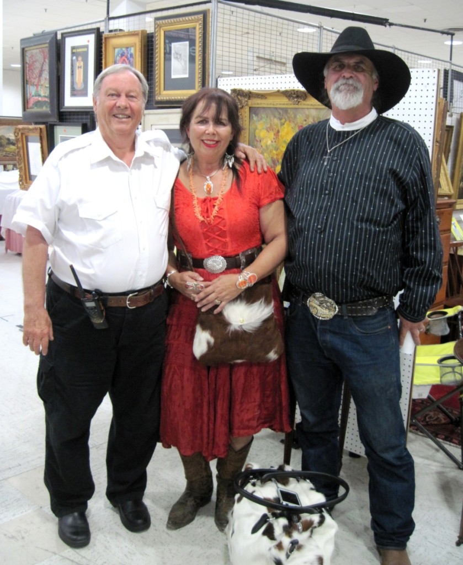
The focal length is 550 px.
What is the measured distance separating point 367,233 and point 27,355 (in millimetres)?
2863

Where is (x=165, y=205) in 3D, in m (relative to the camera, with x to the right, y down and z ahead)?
(-0.22, -0.26, 1.83)

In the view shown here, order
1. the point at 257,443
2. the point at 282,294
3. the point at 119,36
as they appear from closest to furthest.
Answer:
1. the point at 282,294
2. the point at 257,443
3. the point at 119,36

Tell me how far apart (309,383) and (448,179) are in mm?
2461

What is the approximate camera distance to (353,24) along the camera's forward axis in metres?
9.05

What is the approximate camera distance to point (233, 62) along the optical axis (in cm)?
323

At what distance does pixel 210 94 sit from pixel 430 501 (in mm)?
1850

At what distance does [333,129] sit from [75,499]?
160cm

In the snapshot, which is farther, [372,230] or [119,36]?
[119,36]

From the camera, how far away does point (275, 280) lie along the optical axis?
202 cm

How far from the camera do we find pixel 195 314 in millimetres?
1906

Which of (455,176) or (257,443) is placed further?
(455,176)

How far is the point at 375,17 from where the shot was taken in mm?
2883

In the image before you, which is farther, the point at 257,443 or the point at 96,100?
the point at 257,443

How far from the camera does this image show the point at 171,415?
77.5 inches

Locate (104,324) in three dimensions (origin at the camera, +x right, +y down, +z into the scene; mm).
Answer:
(-405, 134, 1752)

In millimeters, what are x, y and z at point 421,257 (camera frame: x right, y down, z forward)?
(585, -77, 1699)

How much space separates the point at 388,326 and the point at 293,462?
1.09 meters

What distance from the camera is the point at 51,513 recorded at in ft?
7.11

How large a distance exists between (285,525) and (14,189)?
6.56 metres

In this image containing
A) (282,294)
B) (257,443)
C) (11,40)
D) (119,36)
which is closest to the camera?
(282,294)

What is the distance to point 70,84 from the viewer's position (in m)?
4.14

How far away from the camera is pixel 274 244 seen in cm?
189
